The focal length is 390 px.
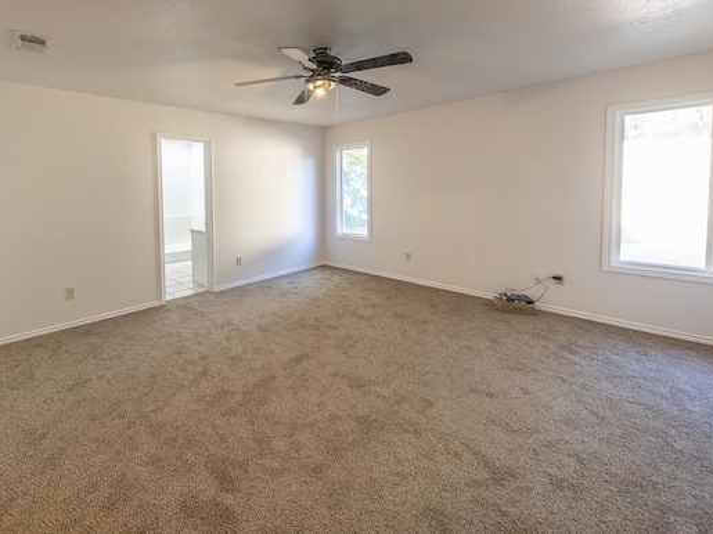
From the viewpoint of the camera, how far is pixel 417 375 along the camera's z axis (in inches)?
118

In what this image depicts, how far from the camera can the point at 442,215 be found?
213 inches

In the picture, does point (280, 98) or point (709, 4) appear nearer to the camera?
point (709, 4)

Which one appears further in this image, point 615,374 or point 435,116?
point 435,116

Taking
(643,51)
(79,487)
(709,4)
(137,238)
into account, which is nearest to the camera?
(79,487)

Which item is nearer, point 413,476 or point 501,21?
point 413,476

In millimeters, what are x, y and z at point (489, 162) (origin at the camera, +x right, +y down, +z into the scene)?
(1596, -1269, 4878)

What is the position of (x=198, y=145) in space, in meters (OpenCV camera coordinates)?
(-3.06, -2.34, 7.37)

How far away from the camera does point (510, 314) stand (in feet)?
14.6

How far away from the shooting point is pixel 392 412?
2.48 m

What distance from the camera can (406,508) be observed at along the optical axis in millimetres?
1732

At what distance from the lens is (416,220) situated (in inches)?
225

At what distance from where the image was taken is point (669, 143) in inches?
149

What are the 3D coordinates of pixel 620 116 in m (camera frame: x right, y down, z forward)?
(2.52, -1.44, 3.93)

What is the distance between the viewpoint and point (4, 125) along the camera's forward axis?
3347mm

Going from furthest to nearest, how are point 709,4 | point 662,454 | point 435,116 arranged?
1. point 435,116
2. point 709,4
3. point 662,454

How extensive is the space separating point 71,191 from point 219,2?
111 inches

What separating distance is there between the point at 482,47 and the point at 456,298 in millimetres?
2902

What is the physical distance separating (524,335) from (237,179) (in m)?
4.14

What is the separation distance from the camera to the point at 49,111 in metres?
3.60

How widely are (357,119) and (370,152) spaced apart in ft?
1.74

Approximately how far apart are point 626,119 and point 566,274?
160cm

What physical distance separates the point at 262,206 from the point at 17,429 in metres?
4.21
